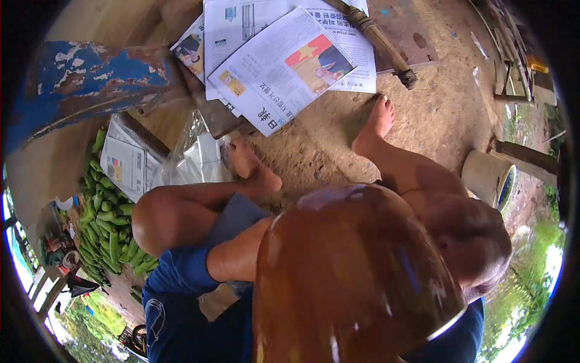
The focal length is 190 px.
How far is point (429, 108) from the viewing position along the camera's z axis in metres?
0.582

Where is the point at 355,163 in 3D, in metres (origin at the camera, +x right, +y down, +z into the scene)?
(0.251, -0.083, 0.673)

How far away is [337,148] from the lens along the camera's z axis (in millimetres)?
650

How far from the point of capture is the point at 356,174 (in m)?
0.686

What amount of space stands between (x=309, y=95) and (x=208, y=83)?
0.745ft

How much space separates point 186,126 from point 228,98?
0.299 m

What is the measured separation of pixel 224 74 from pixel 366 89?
325 millimetres

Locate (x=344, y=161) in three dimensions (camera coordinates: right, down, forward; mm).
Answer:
(202, -86, 668)

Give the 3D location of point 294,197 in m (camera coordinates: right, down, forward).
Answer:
(0.018, 0.049, 0.716)

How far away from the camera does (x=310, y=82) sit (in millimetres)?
360

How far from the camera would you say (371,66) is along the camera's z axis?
34.3 centimetres

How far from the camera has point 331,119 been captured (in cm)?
61.1

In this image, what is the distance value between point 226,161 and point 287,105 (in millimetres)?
323

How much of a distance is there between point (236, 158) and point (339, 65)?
431mm

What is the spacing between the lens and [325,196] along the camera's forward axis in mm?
725

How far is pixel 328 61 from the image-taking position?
1.117ft

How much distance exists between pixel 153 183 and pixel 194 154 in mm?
225

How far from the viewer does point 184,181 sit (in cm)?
58.1
